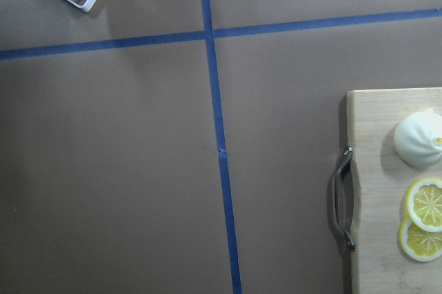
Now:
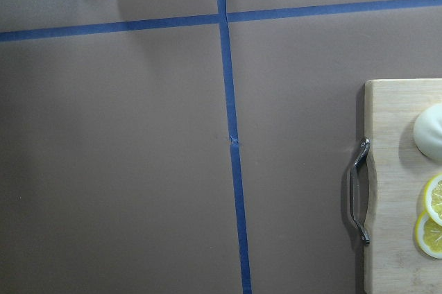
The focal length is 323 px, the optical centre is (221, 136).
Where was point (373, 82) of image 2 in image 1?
[354, 92]
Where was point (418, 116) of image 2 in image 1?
[397, 124]
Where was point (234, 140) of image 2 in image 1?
[222, 150]
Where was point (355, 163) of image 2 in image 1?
[339, 170]
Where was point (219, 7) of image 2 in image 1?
[205, 24]
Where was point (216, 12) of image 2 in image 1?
[202, 28]
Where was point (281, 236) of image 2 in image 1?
[270, 243]
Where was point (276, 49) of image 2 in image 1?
[260, 63]
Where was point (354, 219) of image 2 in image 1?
[340, 225]
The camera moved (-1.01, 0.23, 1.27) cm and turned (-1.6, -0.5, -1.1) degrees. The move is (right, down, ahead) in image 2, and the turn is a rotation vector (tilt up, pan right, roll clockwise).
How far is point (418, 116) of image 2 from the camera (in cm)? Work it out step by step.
Same point in image 1: (397, 124)
Lens distortion: small
Corrected for the turn = (397, 124) rotated by (1.6, 0.5, 1.1) degrees = (401, 118)
Shift in x = 401 - 418 = -17 px
Pixels from centre = 401 - 221 = 180 px
Depth = (focal length * move right - pixels from centre * move ahead) / shift = (323 * (-1.01) - 180 * 1.27) / (-17) = (-326.23 - 228.6) / (-17) = -554.83 / (-17) = 32.6 cm
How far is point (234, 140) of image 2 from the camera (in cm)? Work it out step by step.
Same point in image 1: (222, 150)
Lens distortion: small
Corrected for the turn = (222, 150) rotated by (1.6, 0.5, 1.1) degrees = (225, 141)
Shift in x = 225 - 234 = -9 px, too small to triangulate
Depth by eye ~ 34.8 cm
